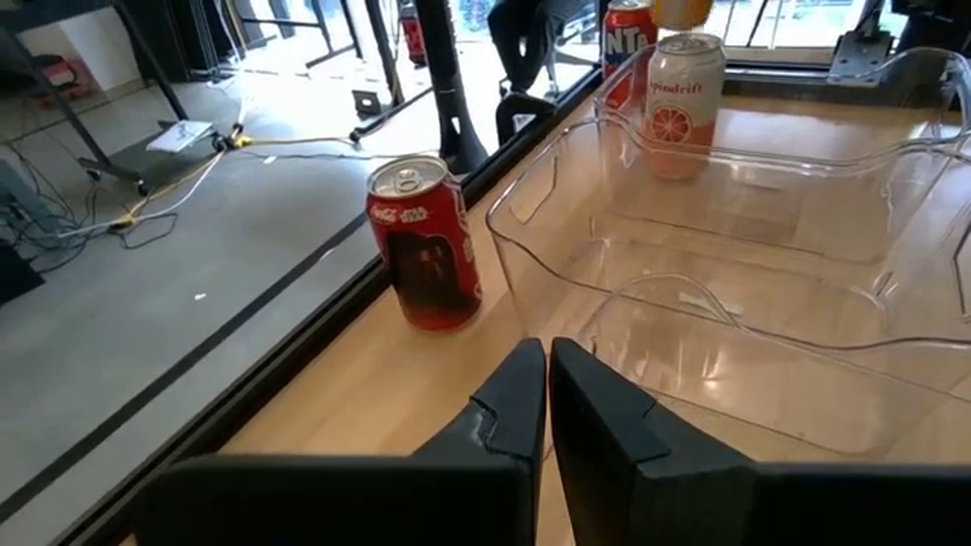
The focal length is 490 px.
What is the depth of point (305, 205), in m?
2.45
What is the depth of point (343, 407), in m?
0.34
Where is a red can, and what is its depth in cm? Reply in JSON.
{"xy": [416, 205], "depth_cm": 30.8}
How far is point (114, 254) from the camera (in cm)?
234.8
